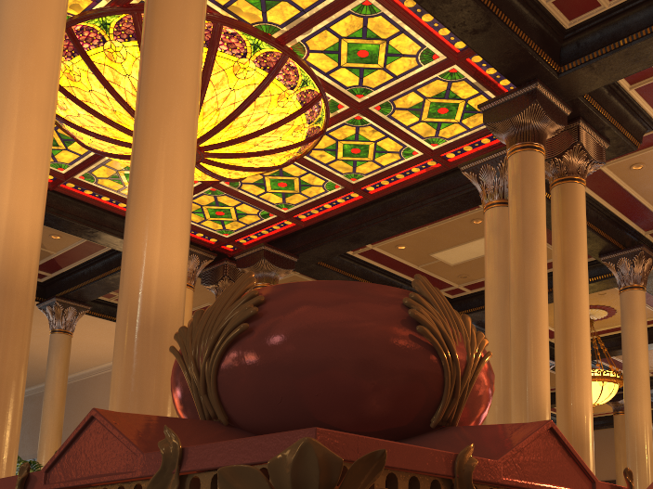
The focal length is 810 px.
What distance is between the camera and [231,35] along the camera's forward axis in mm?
7730

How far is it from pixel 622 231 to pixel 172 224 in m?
8.43

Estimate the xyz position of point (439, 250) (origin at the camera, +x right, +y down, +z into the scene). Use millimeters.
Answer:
(1706, 100, 12335)

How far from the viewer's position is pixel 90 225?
1124 centimetres

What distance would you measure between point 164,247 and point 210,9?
376cm

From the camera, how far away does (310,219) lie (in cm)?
1142

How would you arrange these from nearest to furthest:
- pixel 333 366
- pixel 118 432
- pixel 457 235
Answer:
pixel 118 432
pixel 333 366
pixel 457 235

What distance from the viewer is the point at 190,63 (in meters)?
4.94

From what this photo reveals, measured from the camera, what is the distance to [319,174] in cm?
1028

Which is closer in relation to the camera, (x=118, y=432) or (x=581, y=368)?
(x=118, y=432)

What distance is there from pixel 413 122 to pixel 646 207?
3795 millimetres

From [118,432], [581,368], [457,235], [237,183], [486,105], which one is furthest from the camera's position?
[457,235]

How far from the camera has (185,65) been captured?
490 cm

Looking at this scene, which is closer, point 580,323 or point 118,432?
point 118,432

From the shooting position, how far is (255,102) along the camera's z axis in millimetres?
8226

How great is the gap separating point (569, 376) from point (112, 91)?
5.09m

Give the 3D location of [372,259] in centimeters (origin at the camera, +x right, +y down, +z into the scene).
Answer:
(72, 24, 1273)

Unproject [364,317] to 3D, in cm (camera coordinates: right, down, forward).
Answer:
(3, 6, 62)

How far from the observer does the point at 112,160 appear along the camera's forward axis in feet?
33.3

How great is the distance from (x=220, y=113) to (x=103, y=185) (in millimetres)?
3115

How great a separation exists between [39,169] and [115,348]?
94 cm

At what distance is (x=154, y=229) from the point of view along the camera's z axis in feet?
14.7
